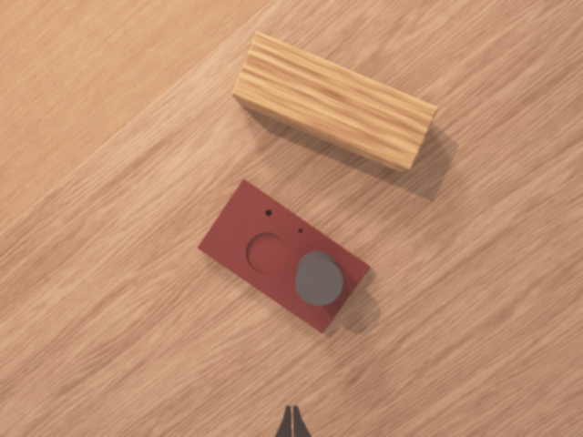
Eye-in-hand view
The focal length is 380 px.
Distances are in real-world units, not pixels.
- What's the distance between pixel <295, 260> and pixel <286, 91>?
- approximately 14.0 cm
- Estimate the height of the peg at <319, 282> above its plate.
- approximately 3.8 cm
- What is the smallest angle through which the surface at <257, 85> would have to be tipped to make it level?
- approximately 0 deg
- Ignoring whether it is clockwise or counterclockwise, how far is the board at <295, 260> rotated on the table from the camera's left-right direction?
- approximately 35 deg
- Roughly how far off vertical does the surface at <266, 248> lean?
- approximately 90 deg
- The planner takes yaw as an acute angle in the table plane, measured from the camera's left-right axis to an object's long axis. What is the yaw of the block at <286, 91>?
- approximately 23 deg
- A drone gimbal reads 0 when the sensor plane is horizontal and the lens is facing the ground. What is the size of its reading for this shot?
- approximately 5 deg
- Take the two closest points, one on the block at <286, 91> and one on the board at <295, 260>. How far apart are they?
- approximately 5.8 cm
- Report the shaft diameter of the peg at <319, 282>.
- approximately 3.7 cm
